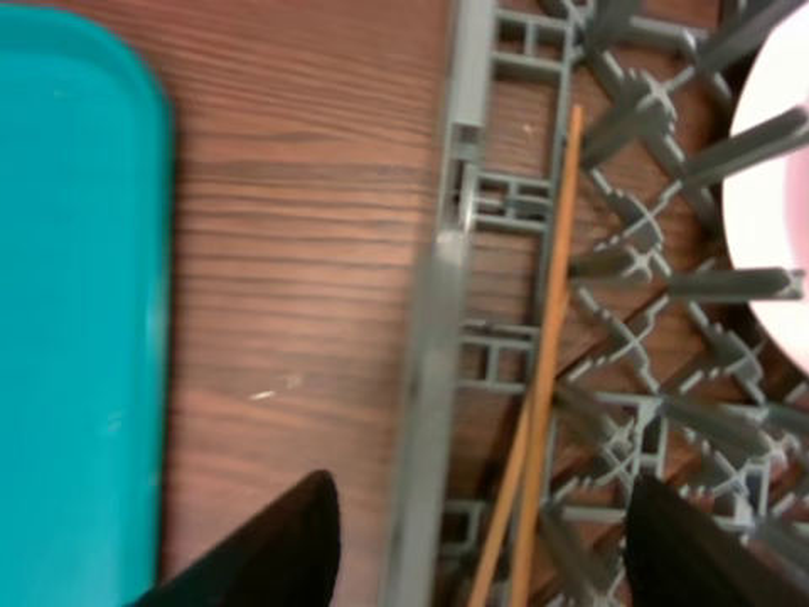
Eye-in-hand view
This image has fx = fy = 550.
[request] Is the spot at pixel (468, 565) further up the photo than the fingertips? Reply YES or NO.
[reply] NO.
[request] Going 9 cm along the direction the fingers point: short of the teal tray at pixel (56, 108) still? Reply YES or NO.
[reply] YES.
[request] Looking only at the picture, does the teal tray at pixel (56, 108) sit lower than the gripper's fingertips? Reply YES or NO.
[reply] NO.
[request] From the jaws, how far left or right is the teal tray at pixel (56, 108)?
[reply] Left 18.0 cm.
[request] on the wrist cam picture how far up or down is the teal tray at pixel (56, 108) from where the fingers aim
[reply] Up 5.0 cm.
